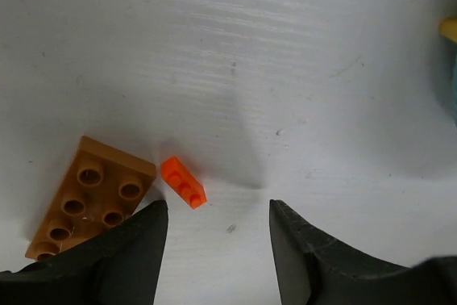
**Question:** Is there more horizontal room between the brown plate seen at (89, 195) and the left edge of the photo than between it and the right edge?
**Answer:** no

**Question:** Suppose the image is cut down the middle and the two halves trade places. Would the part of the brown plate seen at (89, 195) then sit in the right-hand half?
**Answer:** yes

